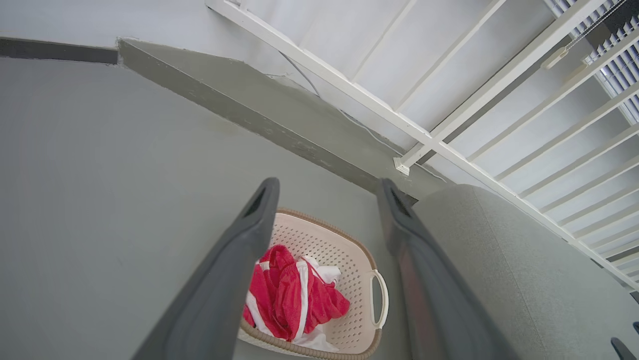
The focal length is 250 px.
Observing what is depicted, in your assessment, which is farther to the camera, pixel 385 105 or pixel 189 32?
pixel 385 105

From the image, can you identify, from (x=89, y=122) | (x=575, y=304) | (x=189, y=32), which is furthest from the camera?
(x=189, y=32)

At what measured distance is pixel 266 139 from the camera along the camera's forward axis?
2.452 feet

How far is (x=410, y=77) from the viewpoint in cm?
90.3

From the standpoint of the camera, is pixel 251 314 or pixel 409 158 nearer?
pixel 251 314

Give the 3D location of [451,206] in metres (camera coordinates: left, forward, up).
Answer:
(-0.329, 0.594, -0.089)

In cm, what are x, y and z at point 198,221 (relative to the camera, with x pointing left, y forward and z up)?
(24.5, 49.6, -10.4)

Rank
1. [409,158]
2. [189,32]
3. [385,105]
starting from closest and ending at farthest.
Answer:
[189,32] < [385,105] < [409,158]

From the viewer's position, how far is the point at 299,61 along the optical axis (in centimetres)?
70.8

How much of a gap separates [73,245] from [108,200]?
91 millimetres

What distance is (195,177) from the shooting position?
0.550 m

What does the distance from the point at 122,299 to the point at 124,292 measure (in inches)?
0.44

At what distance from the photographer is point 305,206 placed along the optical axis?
2.197 feet

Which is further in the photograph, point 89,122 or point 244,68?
point 244,68

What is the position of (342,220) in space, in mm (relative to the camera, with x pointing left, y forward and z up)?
(-73, 715, -145)

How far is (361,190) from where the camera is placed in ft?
2.796

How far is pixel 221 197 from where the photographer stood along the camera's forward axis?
555 millimetres

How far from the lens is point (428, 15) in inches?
30.40

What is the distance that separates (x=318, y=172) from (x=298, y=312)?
455mm

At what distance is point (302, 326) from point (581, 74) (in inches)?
40.69

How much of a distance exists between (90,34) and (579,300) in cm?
117.3

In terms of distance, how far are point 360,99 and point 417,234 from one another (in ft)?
2.440

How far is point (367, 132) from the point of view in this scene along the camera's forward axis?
100.2 centimetres
